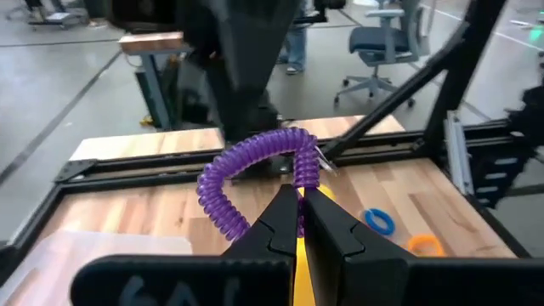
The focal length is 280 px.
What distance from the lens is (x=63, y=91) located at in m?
2.824

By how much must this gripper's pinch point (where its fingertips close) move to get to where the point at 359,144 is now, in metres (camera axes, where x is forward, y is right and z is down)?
(0.480, 0.173, -0.042)

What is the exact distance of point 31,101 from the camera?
8.778ft

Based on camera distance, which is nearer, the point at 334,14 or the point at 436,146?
the point at 436,146

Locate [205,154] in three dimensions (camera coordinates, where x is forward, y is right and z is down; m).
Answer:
(0.573, -0.142, -0.003)

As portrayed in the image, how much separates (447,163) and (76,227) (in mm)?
685

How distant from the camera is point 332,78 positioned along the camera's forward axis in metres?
2.757

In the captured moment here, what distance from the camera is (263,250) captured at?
0.060 m

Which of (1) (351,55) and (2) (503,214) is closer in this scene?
(2) (503,214)

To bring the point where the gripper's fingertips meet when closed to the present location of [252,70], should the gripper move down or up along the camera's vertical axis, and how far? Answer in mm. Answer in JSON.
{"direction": "up", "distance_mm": 54}

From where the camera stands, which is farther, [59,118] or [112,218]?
[59,118]

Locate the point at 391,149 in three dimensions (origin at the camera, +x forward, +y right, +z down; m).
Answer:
(0.569, 0.244, -0.013)

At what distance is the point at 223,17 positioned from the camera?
0.389 ft

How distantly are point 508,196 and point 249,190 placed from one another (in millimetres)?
1782

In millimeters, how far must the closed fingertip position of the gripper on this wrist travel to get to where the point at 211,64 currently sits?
107

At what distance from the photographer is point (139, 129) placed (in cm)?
223.8

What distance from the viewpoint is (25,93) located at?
9.209 feet

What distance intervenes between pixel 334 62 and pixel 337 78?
421 mm

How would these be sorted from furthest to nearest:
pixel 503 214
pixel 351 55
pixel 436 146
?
pixel 351 55 → pixel 503 214 → pixel 436 146

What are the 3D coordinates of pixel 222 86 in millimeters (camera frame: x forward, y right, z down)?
(155, -29, -39)

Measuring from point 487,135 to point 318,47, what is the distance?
3169 millimetres

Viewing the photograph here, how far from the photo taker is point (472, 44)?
427 millimetres

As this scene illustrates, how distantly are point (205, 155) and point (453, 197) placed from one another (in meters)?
0.474

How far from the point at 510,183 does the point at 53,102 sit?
3414mm

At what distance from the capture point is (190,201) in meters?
0.498

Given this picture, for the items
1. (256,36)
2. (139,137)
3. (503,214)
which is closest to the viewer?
(256,36)

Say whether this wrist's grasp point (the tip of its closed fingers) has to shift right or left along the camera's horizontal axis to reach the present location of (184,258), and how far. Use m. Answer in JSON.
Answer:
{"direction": "left", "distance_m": 0.022}
